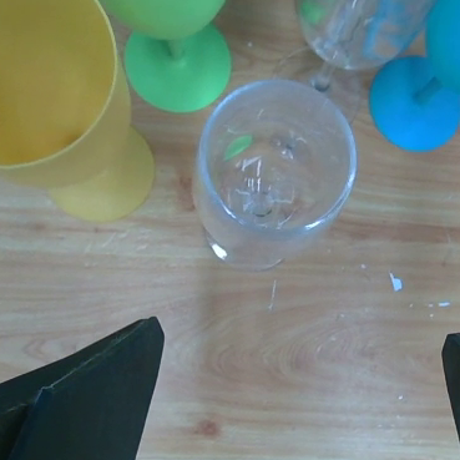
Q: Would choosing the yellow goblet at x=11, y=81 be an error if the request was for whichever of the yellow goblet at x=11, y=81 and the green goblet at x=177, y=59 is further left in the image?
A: no
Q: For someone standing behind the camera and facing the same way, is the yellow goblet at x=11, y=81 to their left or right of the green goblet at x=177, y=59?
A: left
